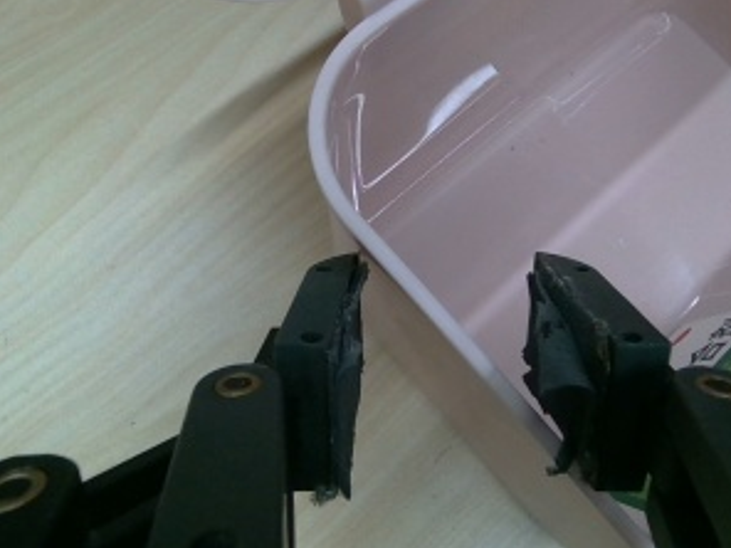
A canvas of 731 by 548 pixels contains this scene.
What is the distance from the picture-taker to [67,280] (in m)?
0.209

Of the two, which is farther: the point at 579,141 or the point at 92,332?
the point at 579,141

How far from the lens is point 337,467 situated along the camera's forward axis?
8.0 cm

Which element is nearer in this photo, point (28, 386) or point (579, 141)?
point (28, 386)

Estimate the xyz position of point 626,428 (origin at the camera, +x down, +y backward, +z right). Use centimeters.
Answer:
(2.3, -7.5, 3.8)

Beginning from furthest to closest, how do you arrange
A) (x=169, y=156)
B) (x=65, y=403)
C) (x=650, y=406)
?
(x=169, y=156), (x=65, y=403), (x=650, y=406)

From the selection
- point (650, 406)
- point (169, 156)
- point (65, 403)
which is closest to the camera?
point (650, 406)

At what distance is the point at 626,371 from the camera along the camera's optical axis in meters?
0.073

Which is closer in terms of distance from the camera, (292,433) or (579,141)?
(292,433)

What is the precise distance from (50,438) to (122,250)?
7.1 centimetres

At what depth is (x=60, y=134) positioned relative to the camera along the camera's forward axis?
0.220 metres

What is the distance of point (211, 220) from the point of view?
0.215 m

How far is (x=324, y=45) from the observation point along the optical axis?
0.764ft

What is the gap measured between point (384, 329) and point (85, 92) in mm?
155

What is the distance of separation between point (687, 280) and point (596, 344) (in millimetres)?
172

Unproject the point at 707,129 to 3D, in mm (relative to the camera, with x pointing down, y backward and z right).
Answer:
(-66, -232, 156)

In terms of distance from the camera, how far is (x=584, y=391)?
0.255 feet

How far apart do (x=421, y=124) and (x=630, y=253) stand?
10.3 centimetres

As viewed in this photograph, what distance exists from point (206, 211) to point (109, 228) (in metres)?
0.037

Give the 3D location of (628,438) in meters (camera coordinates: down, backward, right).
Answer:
(0.024, -0.076, 0.039)

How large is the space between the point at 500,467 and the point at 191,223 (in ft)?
0.490

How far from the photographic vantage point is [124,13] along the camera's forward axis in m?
0.232

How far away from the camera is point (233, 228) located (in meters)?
0.215
